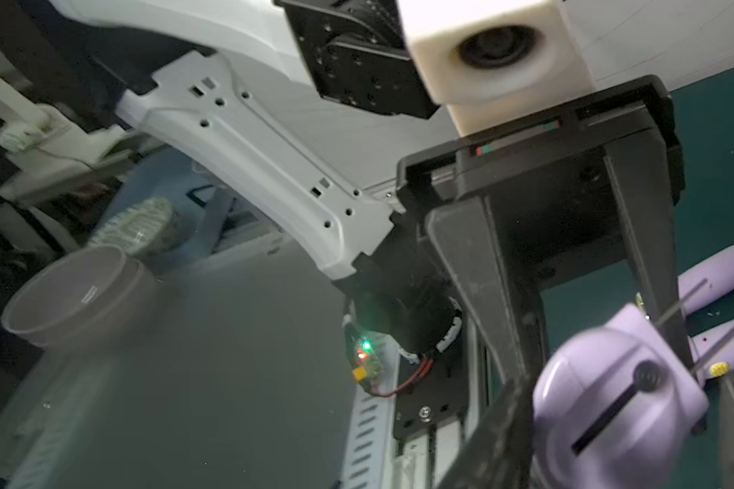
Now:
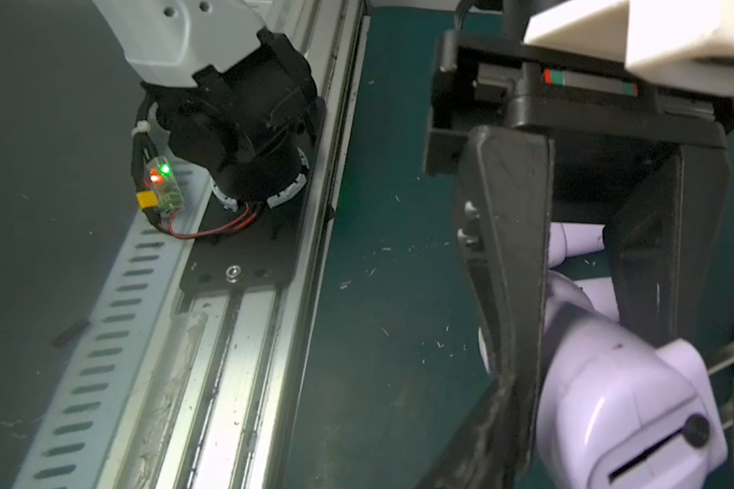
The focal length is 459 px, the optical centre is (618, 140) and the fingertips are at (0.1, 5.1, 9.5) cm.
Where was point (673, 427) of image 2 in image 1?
[626, 383]
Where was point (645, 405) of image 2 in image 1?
[583, 368]
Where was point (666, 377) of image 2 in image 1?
[603, 338]
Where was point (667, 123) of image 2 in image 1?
[589, 134]
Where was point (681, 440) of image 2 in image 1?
[639, 394]
